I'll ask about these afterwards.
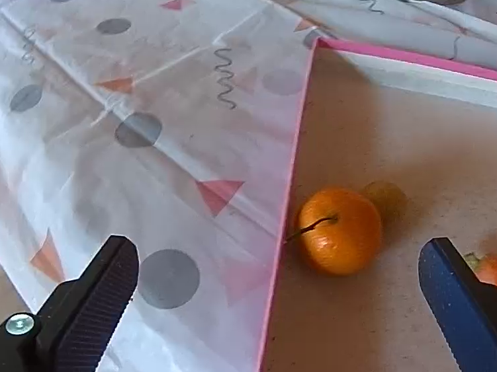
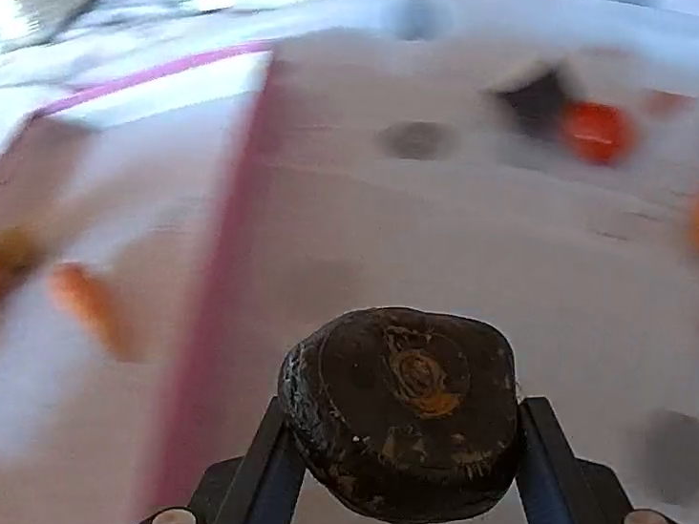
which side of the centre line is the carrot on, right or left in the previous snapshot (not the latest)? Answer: right
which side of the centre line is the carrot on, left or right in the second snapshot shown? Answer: left
